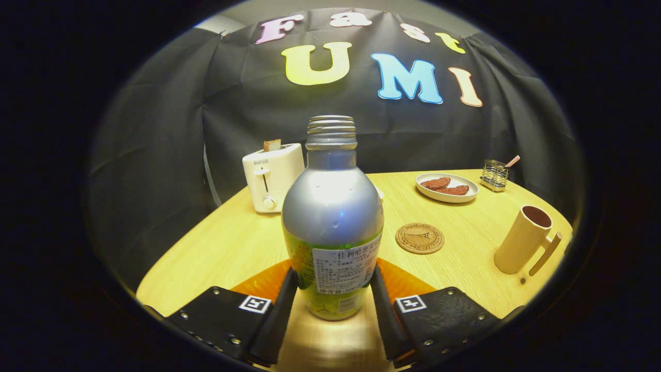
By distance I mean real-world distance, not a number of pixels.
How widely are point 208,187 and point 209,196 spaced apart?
4.9cm

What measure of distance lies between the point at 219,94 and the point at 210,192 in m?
0.576

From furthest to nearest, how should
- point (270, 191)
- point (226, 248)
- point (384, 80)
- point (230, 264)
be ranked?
point (384, 80) > point (270, 191) > point (226, 248) > point (230, 264)

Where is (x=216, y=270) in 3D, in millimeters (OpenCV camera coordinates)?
(-208, 157, 210)

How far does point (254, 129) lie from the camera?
24.35 inches

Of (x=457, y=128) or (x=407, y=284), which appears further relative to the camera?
(x=457, y=128)

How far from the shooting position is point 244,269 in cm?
21.9

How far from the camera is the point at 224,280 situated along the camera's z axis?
7.60 inches

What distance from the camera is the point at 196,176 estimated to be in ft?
1.931

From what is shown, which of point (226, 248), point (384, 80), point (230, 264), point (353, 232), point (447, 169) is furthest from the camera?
point (447, 169)

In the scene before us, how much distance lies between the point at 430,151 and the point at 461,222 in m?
0.525

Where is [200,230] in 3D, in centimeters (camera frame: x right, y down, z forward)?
(-34.6, 11.0, 32.1)

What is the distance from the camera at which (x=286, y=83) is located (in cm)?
54.3

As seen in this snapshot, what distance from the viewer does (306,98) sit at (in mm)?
576

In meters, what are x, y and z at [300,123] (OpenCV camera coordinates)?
(-0.141, -0.321, 0.619)

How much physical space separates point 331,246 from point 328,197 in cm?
2.8

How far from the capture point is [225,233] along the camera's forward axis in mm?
309

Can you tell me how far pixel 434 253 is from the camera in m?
0.218

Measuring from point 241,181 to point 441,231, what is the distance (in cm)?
80.4

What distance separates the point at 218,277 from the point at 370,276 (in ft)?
0.835

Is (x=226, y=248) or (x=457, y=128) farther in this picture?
(x=457, y=128)

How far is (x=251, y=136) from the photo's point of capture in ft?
2.072

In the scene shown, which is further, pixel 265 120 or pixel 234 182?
pixel 234 182
